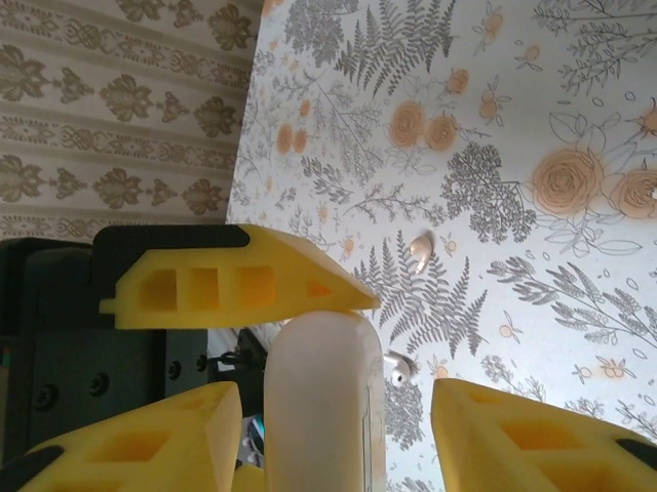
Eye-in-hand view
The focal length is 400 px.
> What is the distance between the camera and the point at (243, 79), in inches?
26.8 inches.
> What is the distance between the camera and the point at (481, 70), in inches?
11.4 inches.
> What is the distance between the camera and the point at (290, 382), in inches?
3.0 inches.
